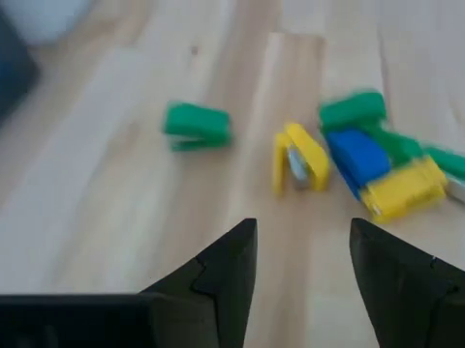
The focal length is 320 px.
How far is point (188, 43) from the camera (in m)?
0.253
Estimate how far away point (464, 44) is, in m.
0.241
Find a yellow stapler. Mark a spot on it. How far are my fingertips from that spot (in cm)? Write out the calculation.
Where the fingertips would meet: at (306, 231), depth ≈ 11.0 cm
Yellow stapler: at (299, 155), depth ≈ 17.1 cm
Ahead = object depth − fingertip depth = 17.1 − 11.0 = 6.1 cm
Right of the fingertips ≈ 0.2 cm
Down from the fingertips ≈ -3.1 cm
Straight-line distance = √(ahead² + right² + down²) = √(6.1² + 0.2² + (-3.1)²) = 6.8 cm
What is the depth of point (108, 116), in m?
0.212
